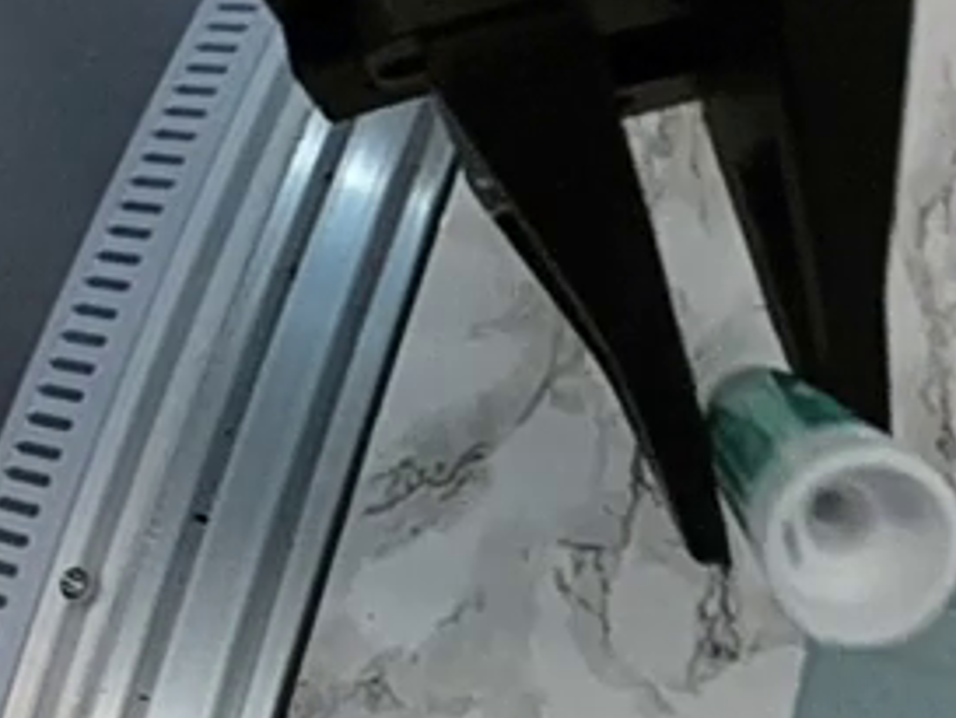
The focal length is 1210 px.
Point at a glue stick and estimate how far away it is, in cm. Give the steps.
Pixel: (859, 530)
Edges: (768, 584), (876, 432)
Span in pixels = √((876 - 768)² + (584 - 432)²) = 186 px
True span ≈ 1.8 cm
Depth = focal length · true span / span in pixels = 1210 · 1.8 / 186 = 11.7 cm
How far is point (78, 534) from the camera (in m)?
0.366
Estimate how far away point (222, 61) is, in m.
0.446
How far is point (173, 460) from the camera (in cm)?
37.5
